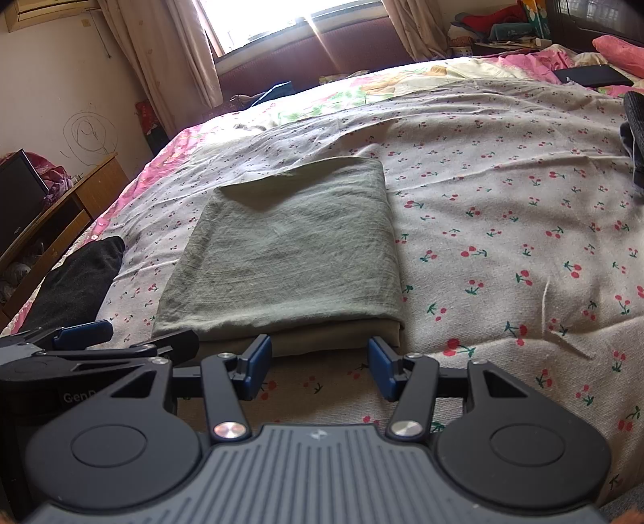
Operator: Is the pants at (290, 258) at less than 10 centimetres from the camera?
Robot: no
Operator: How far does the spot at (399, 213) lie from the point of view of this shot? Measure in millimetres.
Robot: The camera is 254 millimetres from the spot at (399, 213).
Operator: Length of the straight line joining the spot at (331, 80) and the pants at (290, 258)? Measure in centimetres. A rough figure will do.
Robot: Roughly 195 centimetres.
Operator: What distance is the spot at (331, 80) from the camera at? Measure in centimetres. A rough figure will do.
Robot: Approximately 171 centimetres.
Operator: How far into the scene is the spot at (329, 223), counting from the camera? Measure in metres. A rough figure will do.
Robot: Estimated at 0.24 metres.
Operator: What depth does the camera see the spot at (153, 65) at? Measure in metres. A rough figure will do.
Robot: Roughly 1.72 metres from the viewpoint.
